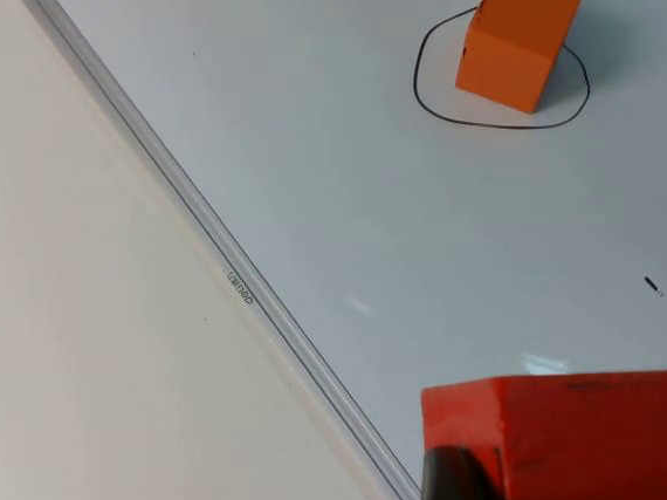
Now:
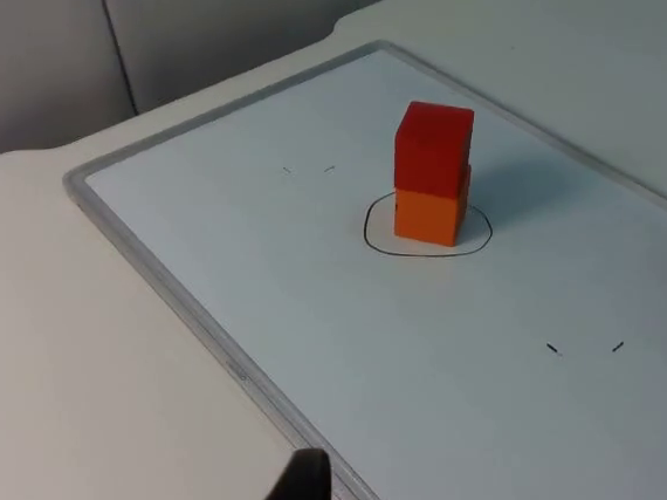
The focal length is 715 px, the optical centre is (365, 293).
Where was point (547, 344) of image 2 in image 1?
[644, 277]
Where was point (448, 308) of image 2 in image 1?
[519, 211]
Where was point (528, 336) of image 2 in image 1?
[620, 263]
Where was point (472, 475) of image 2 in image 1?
hidden
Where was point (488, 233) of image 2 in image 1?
[584, 93]
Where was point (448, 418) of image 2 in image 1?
[505, 377]
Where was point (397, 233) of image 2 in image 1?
[459, 86]
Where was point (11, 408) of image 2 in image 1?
out of view
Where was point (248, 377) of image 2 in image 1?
[251, 293]
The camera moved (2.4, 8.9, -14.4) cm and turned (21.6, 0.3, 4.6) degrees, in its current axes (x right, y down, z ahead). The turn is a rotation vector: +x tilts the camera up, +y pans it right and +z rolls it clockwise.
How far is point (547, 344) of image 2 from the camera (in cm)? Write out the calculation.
Match in image 1: (644, 277)
Lens distortion: small
Corrected for the turn = (644, 277) rotated by (-21.6, -0.3, -4.6) degrees = (665, 533)
Parallax in y = 533 - 344 = 189 px
Pixels from centre = 533 - 293 = 240 px
Depth = (focal length * move down - pixels from centre * move ahead) / parallax = (715 * 8.9 - 240 * (-14.4)) / 189 = (6363.5 - (-3456)) / 189 = 9819.5 / 189 = 52.0 cm
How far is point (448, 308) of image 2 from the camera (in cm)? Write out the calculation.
Match in image 1: (519, 211)
Lens distortion: small
Corrected for the turn = (519, 211) rotated by (-21.6, -0.3, -4.6) degrees = (523, 472)
Parallax in y = 472 - 308 = 164 px
Pixels from centre = 472 - 293 = 179 px
Depth = (focal length * move down - pixels from centre * move ahead) / parallax = (715 * 8.9 - 179 * (-14.4)) / 164 = (6363.5 - (-2577.6)) / 164 = 8941.1 / 164 = 54.5 cm
